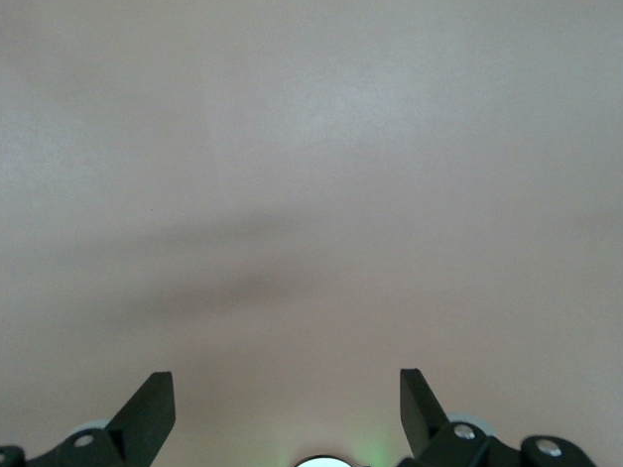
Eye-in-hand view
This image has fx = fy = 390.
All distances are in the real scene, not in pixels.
- Distance (the spot at 169,63, the spot at 176,198): 7.8 in
- more remote of the spot at 582,434 and the spot at 473,175: The spot at 582,434
- camera depth of the spot at 400,274: 25.0 in
- depth of the spot at 176,198: 23.5 in
- range to the spot at 325,35: 22.1 in
- sensor-to-spot at 169,63 distance: 22.0 in
